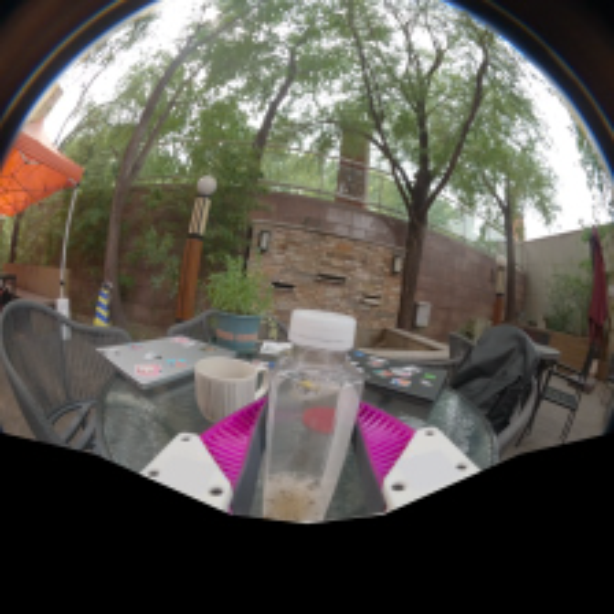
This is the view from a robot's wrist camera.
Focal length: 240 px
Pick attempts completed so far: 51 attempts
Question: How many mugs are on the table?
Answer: There is one mug on the table.

Question: camera to the potted plant @ [242, 302] distance pls
I need it in cm. Just the number.
Answer: 66.4

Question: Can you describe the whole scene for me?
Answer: This is an outdoor patio with leafy trees, a stone wall and dark chairs around a glass-topped table. On the table are a pale mug, a potted plant and flat items covered in stickers, while a clear bottle with a white cap sits close to the gripper. An orange canopy is visible off to the left.

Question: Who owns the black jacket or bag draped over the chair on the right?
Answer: I can't tell from the photo who owns it.

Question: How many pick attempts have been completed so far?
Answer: So far, 51 pick attempts have been completed.

